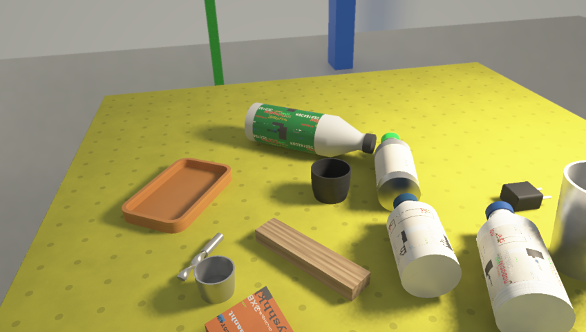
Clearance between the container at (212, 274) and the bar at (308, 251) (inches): 2.4
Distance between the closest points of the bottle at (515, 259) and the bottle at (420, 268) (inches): 0.9
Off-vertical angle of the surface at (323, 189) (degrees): 4
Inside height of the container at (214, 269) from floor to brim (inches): 1.0
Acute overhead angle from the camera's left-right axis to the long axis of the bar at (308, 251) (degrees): 43
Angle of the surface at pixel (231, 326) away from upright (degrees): 54
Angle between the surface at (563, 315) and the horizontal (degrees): 90
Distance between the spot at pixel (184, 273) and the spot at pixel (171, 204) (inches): 5.7
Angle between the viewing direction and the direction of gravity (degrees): 59
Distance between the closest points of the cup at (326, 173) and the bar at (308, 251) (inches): 3.0
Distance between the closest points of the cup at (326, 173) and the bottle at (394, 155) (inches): 1.4
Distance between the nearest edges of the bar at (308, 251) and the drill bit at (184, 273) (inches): 1.5
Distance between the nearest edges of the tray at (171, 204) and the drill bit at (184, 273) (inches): 1.8
